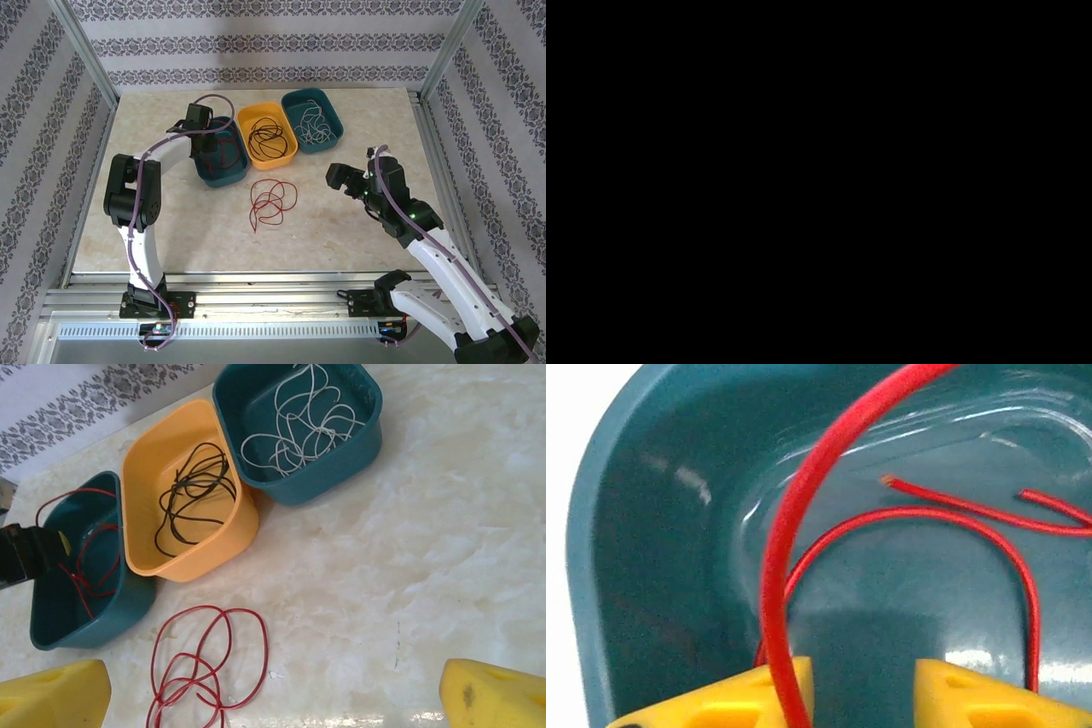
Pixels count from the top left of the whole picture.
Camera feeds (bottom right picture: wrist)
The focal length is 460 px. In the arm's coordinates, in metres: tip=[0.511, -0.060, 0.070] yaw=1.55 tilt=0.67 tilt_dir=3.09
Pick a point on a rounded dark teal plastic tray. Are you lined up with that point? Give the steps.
Rounded dark teal plastic tray: pixel (626, 465)
Going straight down, the gripper lands at: (859, 657)
Offset right in the image: about -0.048 m
Offset up in the image: about 0.042 m
Image right, in the arm's axes = (cos(yaw), sin(yaw)) = (cos(1.55), sin(1.55)) = (0.021, 1.000)
Image up, in the arm's axes = (-sin(yaw), cos(yaw)) = (-1.000, 0.021)
Move = offset right * image right + offset up * image up = -0.048 * (0.021, 1.000) + 0.042 * (-1.000, 0.021) = (-0.043, -0.047) m
New position = tip + move = (0.511, -0.060) + (-0.043, -0.047) = (0.468, -0.107) m
Distance to move = sqrt((-0.043)^2 + (-0.047)^2) = 0.064 m
Lined up (within 0.02 m)? 0.064 >= 0.02, so no
